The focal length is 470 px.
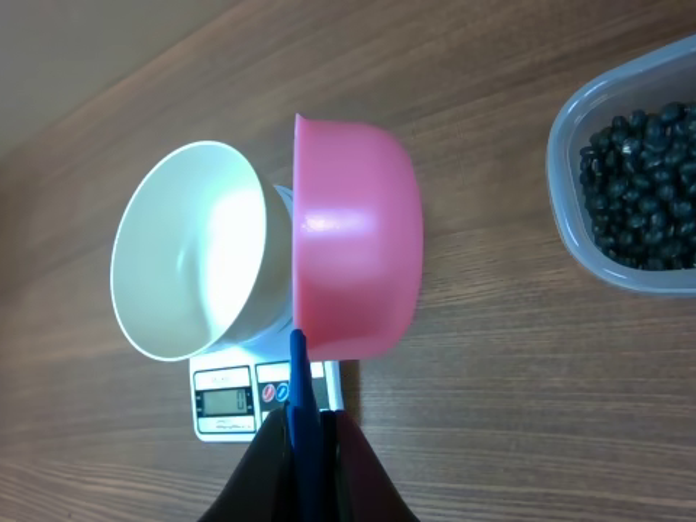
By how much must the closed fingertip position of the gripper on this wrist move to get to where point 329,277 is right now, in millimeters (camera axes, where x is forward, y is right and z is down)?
(16, 3, -31)

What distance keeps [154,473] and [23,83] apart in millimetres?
559

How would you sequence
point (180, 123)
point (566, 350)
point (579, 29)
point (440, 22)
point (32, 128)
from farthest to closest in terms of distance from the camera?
point (32, 128) → point (180, 123) → point (440, 22) → point (579, 29) → point (566, 350)

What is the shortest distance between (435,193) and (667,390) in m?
0.189

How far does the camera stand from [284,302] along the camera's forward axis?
346 mm

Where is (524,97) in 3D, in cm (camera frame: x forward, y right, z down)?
(34.4, 12.5, -11.6)

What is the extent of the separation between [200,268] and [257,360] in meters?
0.099

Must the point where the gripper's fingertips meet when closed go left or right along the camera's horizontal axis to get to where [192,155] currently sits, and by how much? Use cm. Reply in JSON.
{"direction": "left", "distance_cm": 11.7}

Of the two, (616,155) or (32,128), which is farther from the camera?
(32,128)

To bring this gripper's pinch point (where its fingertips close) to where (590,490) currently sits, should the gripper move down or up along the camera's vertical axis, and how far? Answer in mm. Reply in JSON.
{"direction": "down", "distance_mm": 97}

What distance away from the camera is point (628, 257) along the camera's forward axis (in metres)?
0.254

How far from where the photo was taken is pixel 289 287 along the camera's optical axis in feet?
1.133

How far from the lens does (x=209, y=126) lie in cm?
51.5

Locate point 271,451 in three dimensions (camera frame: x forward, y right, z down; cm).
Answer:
(7.2, -1.2, 3.0)

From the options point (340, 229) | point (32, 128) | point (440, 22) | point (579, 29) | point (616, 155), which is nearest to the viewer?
point (340, 229)

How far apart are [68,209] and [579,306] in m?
0.644

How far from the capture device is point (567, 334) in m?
0.300

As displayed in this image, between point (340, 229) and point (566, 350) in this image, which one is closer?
point (340, 229)

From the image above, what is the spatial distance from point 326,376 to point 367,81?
10.05 inches

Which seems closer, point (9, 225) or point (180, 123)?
point (180, 123)

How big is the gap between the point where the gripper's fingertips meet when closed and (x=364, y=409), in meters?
0.274

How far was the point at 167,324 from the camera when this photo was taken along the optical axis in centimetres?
38.1

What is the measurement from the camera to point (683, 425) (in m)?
0.264

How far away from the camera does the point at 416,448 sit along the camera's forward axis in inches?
13.03

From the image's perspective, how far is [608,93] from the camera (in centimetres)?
25.1

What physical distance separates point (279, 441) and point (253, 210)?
1.081 feet

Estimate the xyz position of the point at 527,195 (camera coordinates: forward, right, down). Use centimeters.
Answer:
(33.0, 12.1, -4.5)
